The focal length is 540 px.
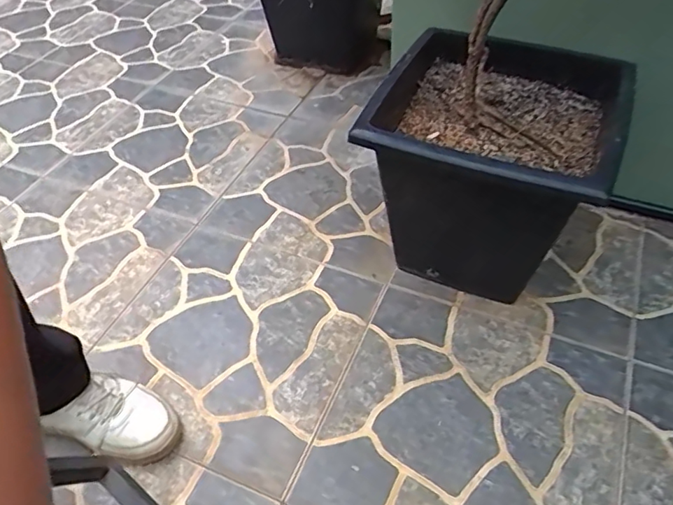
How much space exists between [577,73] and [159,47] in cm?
121.0

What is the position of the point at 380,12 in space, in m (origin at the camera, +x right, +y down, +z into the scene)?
(0.125, -0.674, 1.528)

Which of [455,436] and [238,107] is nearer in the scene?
[455,436]

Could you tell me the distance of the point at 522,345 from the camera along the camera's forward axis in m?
0.86

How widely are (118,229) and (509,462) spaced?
81.9 centimetres

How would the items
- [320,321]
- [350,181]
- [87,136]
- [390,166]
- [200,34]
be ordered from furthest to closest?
[200,34] > [87,136] > [350,181] > [320,321] > [390,166]

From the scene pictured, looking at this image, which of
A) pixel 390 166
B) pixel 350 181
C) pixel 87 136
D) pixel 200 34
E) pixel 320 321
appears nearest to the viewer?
pixel 390 166

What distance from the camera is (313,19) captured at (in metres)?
1.31

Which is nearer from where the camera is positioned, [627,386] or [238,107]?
[627,386]

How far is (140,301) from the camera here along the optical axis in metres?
0.95

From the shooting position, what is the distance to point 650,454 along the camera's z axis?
0.74m

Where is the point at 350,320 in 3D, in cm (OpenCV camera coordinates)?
(2.3, 11.4, 90.7)

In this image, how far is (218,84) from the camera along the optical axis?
1.42m

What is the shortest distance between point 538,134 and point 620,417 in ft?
1.40

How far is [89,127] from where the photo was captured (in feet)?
4.28

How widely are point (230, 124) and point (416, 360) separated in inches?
29.99

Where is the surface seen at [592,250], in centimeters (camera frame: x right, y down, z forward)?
(46.6, -0.4, 98.9)

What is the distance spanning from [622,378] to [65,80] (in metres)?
1.49

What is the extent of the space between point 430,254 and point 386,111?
253 mm

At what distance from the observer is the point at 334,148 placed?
1232 mm

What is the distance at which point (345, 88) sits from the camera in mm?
1446

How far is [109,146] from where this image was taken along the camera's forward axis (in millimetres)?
1242

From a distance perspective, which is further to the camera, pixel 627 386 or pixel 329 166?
pixel 329 166
